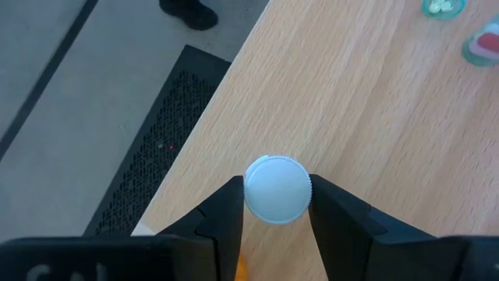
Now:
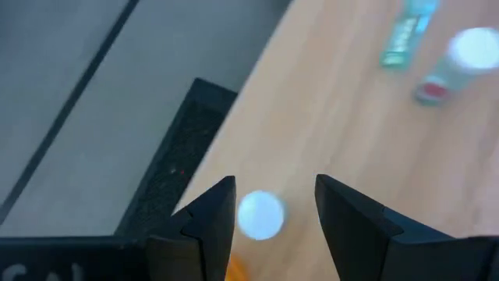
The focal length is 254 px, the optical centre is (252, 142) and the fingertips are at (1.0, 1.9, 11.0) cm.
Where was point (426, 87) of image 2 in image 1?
[481, 37]
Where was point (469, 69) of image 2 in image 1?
out of view
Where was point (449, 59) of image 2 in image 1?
out of view
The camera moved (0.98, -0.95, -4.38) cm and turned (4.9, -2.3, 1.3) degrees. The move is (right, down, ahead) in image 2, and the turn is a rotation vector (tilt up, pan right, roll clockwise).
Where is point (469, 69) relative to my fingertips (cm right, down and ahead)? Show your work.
Match in image 1: out of view, so can't triangulate
Depth by eye: about 14.5 cm
Right of the camera: about 12.6 cm
Down from the camera: about -4.3 cm
Offset = (right, down, depth) - fingertips = (12.6, -4.3, 14.5) - (1.0, 1.9, 11.0) = (11.6, -6.2, 3.5) cm
Would the fingertips close on that exact spot? no
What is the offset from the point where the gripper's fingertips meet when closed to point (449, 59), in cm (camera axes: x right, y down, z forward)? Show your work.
Match in image 1: out of view, so can't triangulate
Depth by eye: about 14.8 cm
Right of the camera: about 11.7 cm
Down from the camera: about -4.9 cm
Offset = (right, down, depth) - fingertips = (11.7, -4.9, 14.8) - (1.0, 1.9, 11.0) = (10.7, -6.8, 3.8) cm
Would the fingertips close on that exact spot? no
